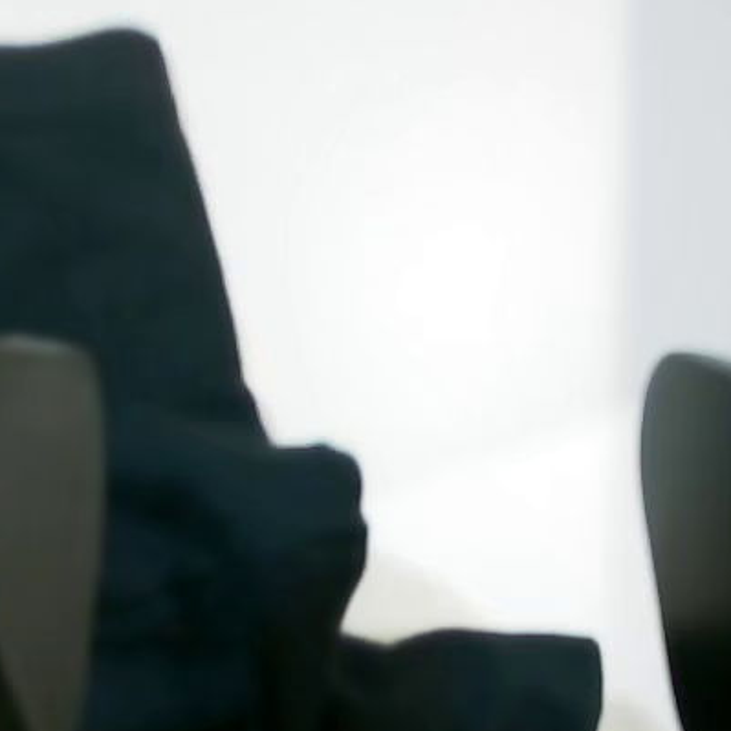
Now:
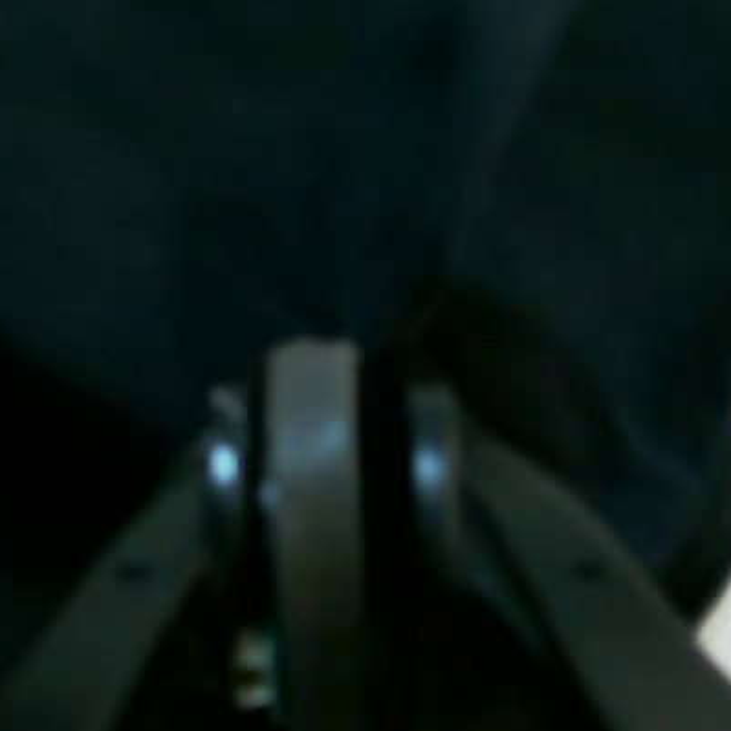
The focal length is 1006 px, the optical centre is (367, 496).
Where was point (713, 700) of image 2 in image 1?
on the gripper
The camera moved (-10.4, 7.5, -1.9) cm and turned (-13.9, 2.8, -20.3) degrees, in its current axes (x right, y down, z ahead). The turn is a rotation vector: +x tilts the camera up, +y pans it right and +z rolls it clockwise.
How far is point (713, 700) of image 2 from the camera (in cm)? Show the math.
Same point in image 1: it moves with the camera, so can't triangulate
Estimated depth ~ 6.9 cm
